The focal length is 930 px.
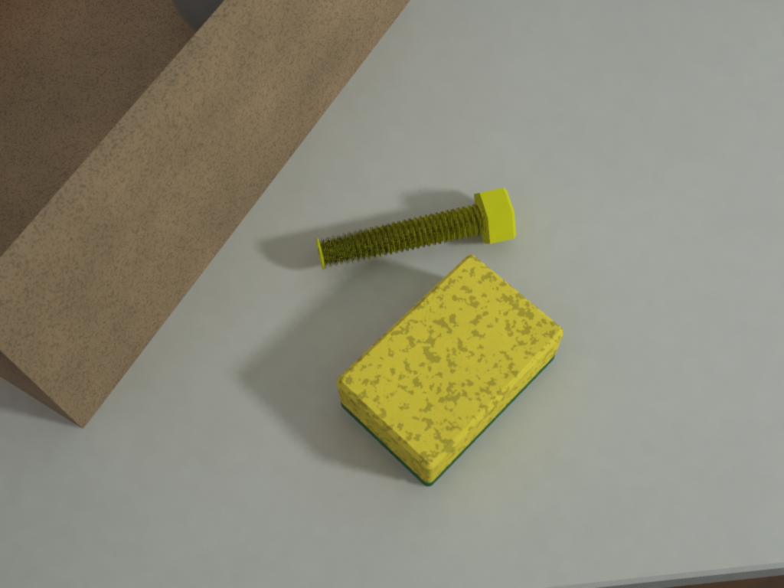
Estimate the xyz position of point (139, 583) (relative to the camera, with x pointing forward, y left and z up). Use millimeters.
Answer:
(393, 106, -122)

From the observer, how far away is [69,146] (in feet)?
1.592

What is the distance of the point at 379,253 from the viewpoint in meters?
0.445

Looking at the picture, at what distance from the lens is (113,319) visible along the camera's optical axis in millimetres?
400

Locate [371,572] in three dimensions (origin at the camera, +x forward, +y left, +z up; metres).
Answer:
(0.393, 0.009, -0.118)

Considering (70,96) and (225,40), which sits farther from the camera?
(70,96)

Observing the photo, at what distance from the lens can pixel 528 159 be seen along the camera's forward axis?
48.1 centimetres

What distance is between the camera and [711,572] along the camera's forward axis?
39.2 centimetres

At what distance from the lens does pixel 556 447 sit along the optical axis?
16.35 inches

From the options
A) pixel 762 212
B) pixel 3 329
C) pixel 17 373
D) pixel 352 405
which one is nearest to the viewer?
pixel 3 329

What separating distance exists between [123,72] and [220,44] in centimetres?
15.7

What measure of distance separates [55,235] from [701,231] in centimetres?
30.2

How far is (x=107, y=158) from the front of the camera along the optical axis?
1.121ft

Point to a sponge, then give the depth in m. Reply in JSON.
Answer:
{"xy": [449, 368], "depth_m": 0.398}

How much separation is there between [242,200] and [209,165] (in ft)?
0.160

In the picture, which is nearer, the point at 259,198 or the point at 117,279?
the point at 117,279

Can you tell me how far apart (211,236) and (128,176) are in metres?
0.092

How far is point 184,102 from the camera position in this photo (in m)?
0.367
